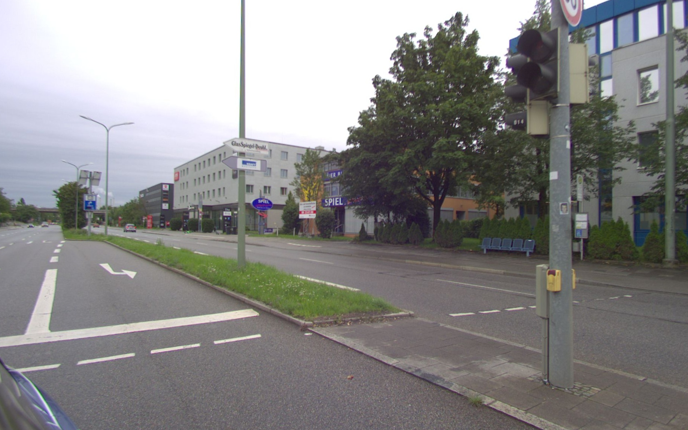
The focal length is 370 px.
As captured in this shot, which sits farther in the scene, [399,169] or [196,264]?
[399,169]

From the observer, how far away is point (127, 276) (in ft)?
34.3

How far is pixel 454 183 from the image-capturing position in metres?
23.0

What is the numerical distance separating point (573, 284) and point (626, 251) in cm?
600

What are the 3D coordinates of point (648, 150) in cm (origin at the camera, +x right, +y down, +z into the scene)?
(1326, -272, 1643)

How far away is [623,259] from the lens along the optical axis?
48.7 feet

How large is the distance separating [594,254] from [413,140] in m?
11.9

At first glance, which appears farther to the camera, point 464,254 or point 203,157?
point 203,157

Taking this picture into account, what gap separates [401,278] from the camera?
1153 cm

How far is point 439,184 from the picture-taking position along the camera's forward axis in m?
22.9

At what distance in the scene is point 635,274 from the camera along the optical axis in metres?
12.3

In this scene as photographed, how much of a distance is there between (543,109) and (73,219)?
74.3 metres

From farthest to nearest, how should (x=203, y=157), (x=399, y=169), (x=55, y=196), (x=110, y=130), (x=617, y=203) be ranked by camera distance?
(x=203, y=157) → (x=55, y=196) → (x=110, y=130) → (x=617, y=203) → (x=399, y=169)

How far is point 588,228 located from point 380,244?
42.1ft

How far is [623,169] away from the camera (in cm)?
1787

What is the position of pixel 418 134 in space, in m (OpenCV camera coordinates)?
(4.43, -4.61, 22.10)

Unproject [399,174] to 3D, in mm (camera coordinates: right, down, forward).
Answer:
(3126, -2187, 20921)

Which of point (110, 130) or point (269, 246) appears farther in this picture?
point (110, 130)

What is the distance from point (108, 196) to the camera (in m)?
33.2

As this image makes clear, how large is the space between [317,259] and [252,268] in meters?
9.40

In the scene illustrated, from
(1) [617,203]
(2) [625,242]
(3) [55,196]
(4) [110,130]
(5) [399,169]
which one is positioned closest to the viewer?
(2) [625,242]

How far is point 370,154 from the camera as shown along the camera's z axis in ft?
83.2

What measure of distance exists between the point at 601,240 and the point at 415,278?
9.12m
